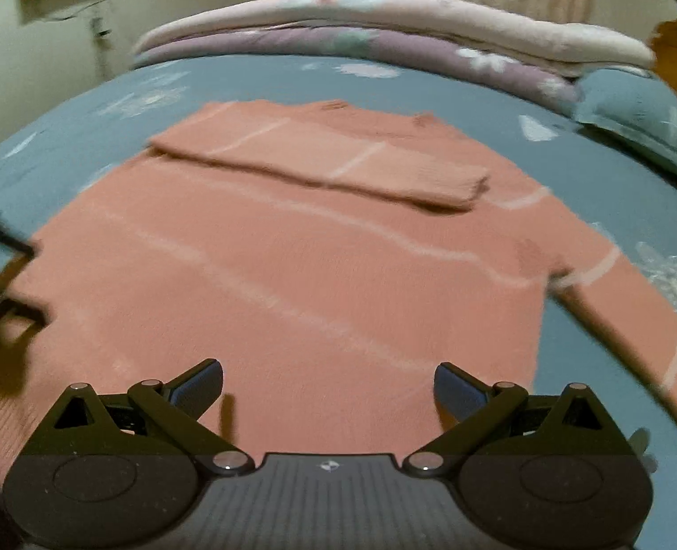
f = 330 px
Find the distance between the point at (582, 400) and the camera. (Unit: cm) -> 6.9
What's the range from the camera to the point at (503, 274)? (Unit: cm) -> 20.3
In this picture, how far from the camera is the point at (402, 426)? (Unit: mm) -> 141
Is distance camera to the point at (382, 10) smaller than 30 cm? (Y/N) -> N
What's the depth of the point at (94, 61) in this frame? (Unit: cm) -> 115.2
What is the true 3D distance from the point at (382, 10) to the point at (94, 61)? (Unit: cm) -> 161.6
